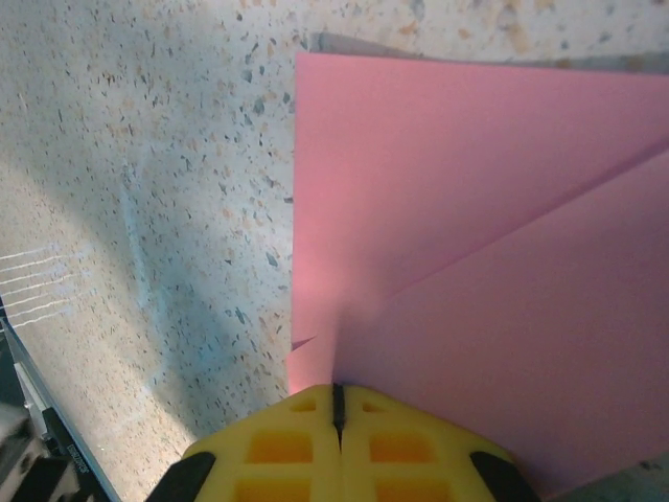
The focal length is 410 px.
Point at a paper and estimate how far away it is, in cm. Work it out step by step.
Location: (482, 271)
Endpoints: (477, 432), (488, 66)
Apparent span = sqrt((488 - 477)**2 + (432 - 66)**2) = 366 px
Actual span ~ 5.8 cm
Distance = focal length * actual span / apparent span = 410 * 5.8 / 366 = 6.5 cm
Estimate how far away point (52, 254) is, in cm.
26.1
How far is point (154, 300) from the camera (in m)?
0.160
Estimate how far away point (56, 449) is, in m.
0.426
